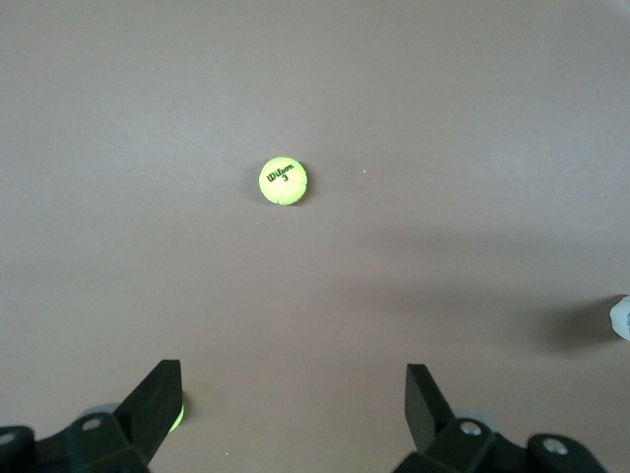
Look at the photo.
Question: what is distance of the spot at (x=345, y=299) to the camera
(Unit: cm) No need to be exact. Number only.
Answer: 61

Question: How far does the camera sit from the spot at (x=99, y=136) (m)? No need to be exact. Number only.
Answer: 0.58

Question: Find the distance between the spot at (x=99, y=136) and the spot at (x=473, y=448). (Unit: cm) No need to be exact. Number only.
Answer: 65

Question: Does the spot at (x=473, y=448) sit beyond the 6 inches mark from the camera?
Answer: No.

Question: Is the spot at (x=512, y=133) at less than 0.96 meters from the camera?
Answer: Yes.

